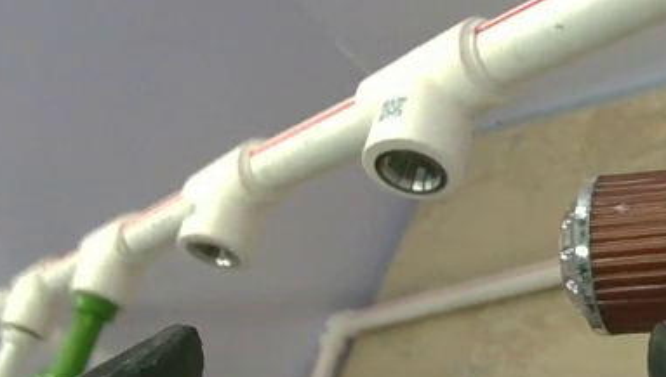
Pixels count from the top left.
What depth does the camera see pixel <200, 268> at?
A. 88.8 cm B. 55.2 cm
A
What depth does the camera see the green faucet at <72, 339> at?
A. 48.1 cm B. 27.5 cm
A
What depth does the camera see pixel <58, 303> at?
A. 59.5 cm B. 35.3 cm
A
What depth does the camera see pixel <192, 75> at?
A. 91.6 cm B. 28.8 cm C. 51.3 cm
A
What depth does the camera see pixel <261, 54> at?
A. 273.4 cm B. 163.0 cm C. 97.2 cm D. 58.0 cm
C
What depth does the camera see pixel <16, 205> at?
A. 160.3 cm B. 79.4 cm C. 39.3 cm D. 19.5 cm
B
